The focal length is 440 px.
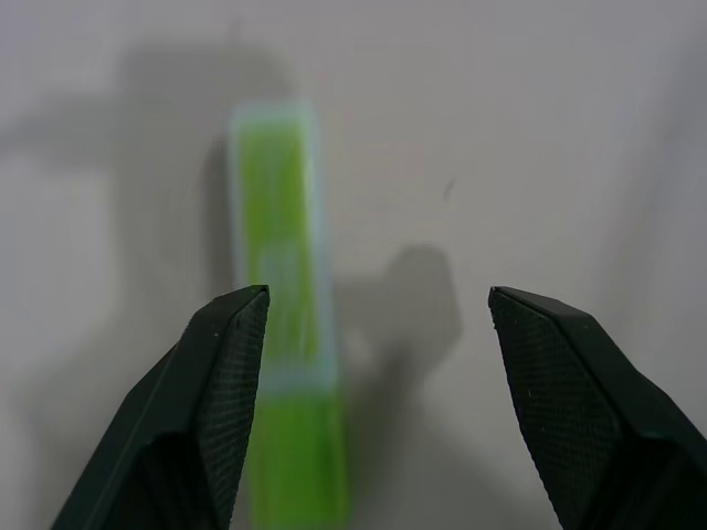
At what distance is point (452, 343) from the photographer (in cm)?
12.4

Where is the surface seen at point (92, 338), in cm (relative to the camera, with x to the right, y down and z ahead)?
(-7.3, 2.0, 12.2)

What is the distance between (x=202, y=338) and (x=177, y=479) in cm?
2.1

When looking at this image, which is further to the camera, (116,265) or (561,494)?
(116,265)

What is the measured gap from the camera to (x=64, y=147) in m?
0.127

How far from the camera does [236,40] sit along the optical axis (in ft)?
0.426

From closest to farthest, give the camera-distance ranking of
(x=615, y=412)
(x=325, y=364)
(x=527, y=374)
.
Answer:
(x=615, y=412) → (x=527, y=374) → (x=325, y=364)

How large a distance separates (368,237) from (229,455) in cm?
7.3

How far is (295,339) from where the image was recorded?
113 mm

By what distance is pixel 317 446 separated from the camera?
0.363 feet

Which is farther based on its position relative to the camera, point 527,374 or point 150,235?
point 150,235

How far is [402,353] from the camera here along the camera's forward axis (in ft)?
0.406

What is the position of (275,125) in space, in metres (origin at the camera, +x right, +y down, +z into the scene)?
(-0.021, -0.040, 0.121)

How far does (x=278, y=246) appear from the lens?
116 mm

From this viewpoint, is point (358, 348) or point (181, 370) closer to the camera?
point (181, 370)

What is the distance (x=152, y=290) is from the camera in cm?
12.4

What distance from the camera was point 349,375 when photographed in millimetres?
123

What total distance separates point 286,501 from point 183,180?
9.1cm

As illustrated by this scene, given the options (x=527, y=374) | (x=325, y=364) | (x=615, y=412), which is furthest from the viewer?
(x=325, y=364)

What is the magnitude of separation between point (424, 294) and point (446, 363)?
0.021 meters

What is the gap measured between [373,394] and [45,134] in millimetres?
122

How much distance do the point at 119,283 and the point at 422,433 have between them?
95 millimetres

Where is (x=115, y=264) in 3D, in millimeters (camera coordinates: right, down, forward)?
(-67, -1, 124)
